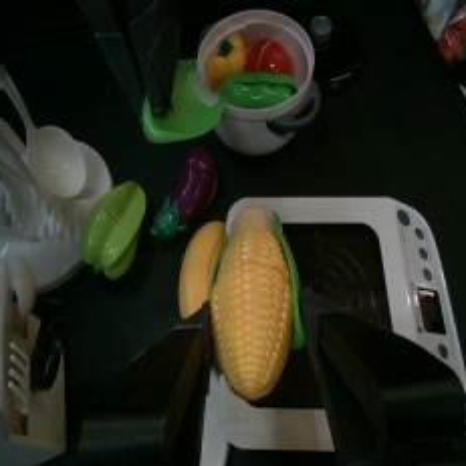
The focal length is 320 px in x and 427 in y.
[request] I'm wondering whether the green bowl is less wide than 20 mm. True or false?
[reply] false
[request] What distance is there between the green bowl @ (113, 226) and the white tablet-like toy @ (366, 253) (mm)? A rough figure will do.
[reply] The distance is about 205 mm.
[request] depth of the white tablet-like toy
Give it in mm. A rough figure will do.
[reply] 248 mm.
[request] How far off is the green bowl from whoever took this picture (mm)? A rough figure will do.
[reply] Estimated at 261 mm.
